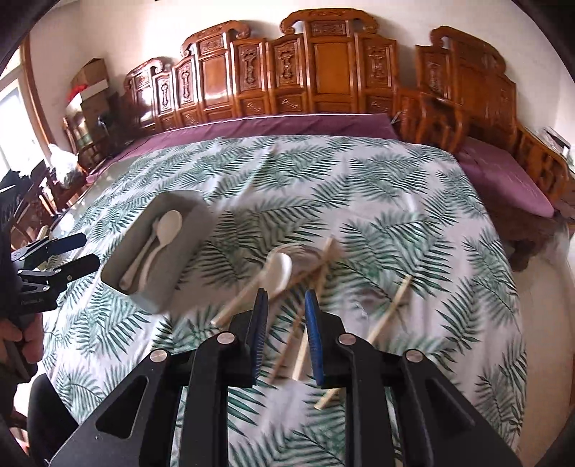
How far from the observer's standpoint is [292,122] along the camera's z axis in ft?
3.118

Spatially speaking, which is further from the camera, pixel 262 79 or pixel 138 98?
pixel 138 98

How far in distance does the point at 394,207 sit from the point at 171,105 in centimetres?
161.7

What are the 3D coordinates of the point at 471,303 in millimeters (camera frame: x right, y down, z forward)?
(247, 80, 210)

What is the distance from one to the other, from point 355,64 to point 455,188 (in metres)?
0.920

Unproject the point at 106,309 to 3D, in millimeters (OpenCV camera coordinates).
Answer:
(-306, 114, 272)

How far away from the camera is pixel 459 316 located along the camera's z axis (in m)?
0.203

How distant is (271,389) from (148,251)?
0.303 metres

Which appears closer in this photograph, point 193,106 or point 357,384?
point 357,384

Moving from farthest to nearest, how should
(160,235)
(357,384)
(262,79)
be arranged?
(262,79) > (160,235) > (357,384)

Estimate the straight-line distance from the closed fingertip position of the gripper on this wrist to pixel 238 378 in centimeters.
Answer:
6.6

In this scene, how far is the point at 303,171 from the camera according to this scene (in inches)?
17.27

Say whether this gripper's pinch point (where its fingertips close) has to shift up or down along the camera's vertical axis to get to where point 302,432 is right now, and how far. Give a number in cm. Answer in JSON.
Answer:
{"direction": "down", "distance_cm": 14.9}

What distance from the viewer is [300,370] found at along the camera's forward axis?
7.93 inches

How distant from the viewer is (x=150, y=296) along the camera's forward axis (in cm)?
24.2

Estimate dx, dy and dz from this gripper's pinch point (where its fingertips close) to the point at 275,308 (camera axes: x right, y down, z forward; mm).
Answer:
(-14, 41, 124)

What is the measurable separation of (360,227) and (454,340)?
0.212 metres

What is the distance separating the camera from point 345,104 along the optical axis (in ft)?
3.182

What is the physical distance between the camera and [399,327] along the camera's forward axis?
215 mm

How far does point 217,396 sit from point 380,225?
0.322 m

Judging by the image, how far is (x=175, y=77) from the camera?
107.6 centimetres

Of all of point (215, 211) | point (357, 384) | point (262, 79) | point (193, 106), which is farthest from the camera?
point (193, 106)

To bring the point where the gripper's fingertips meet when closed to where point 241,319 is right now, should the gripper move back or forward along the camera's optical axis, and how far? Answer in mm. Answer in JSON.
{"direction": "back", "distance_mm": 32}

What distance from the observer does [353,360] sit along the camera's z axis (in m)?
0.067

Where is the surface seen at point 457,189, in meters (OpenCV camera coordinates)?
(0.366, -0.115, 0.358)

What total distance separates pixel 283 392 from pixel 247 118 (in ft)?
4.194
